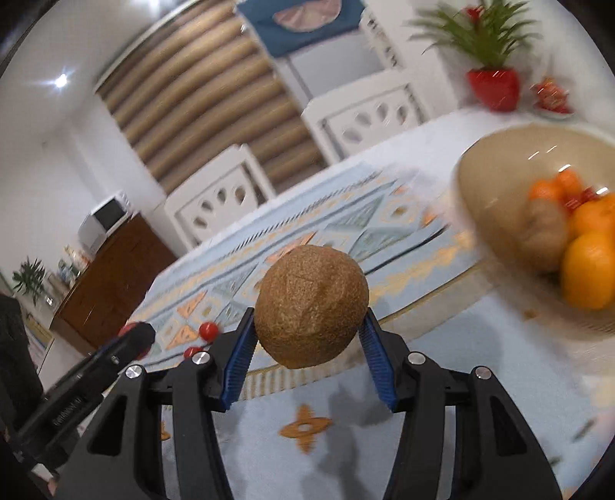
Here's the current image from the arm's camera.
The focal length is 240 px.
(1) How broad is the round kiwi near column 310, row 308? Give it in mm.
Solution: 50 mm
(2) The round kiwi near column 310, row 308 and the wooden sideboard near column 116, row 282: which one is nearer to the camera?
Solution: the round kiwi
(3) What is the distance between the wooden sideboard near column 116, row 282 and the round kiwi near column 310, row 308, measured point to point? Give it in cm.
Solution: 163.0 cm
